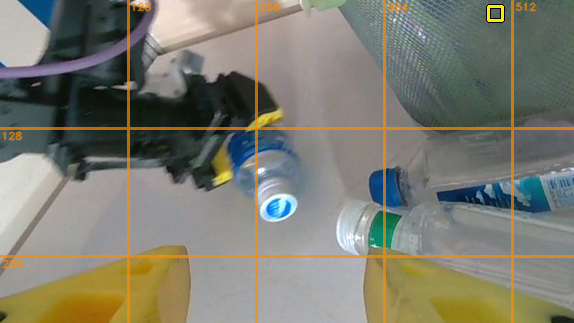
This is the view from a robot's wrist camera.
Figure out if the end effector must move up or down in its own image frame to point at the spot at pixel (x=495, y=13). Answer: up
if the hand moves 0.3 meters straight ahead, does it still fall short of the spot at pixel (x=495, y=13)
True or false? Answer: false
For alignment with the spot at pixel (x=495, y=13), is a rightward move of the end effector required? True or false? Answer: true
